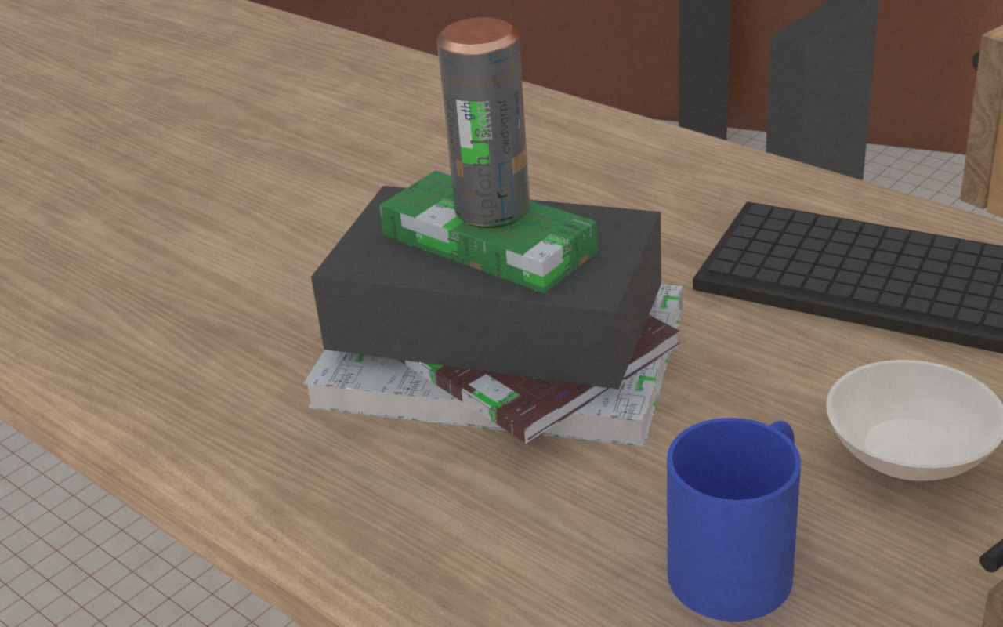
Q: Between the mug at [727, 536] and the can at [485, 121], which is nearer the lens?
A: The mug.
Q: Between the point at [955, 114] and the box at [489, 310], which is nearer the lens?
A: The box at [489, 310].
Q: Between the point at [337, 596] and the point at [1001, 38], which is nearer the lens?
A: The point at [1001, 38].
Q: Between the point at [831, 106] and the point at [942, 389], which is nearer the lens?
A: The point at [942, 389].
Q: How far does the mug at [727, 536] sit from the point at [802, 482]?
A: Approximately 14.8 cm.
Q: How far is the bowl at [915, 418] from where the picture was taken?
A: Approximately 90.3 cm.
Q: Range to the point at [424, 349]?
A: Approximately 93.7 cm.
